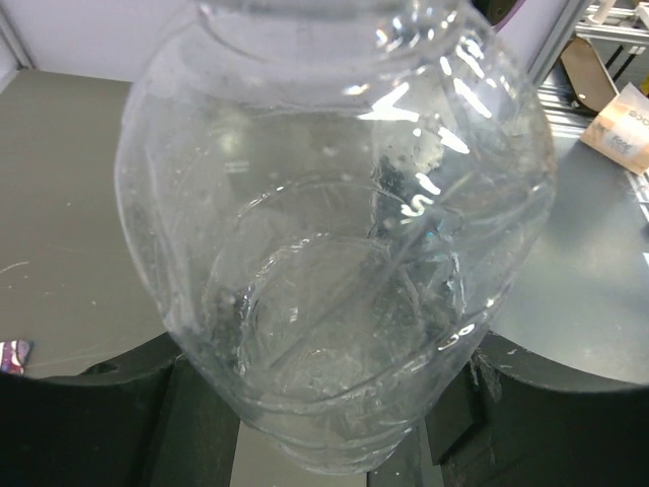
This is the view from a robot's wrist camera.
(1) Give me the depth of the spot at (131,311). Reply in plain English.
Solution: The depth at the spot at (131,311) is 52.6 cm.
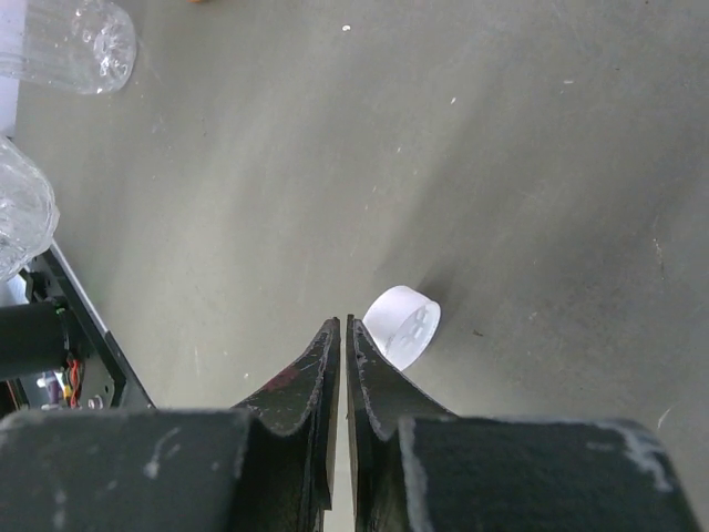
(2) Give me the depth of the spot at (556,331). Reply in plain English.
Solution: The depth at the spot at (556,331) is 14.2 cm.
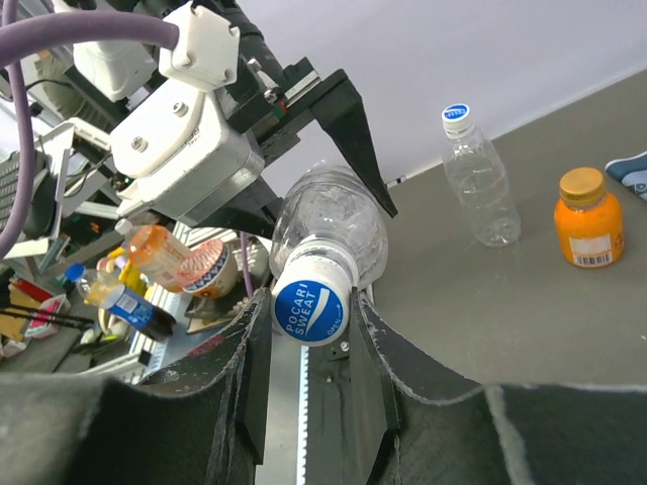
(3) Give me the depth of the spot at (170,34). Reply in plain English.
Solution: The depth at the spot at (170,34) is 10.9 cm.
